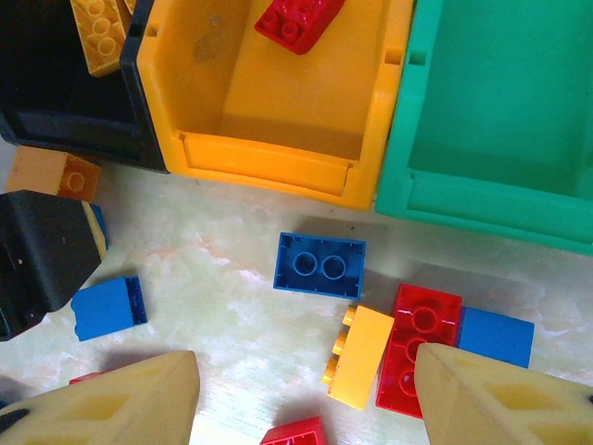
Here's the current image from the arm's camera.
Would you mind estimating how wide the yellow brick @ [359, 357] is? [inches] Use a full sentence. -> The real-world width of the yellow brick @ [359, 357] is close to 0.9 inches.
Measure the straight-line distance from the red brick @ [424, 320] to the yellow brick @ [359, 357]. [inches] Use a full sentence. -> The distance of the red brick @ [424, 320] from the yellow brick @ [359, 357] is about 1.6 inches.
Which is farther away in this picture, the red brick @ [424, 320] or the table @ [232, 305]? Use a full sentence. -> Between the red brick @ [424, 320] and the table, the greater distance from the camera belongs to the table.
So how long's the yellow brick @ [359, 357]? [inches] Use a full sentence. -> The estimate for the length of the yellow brick @ [359, 357] is 1.8 inches.
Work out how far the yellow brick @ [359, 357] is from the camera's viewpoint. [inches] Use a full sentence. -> The yellow brick @ [359, 357] lies at roughly 7.1 inches from the camera.
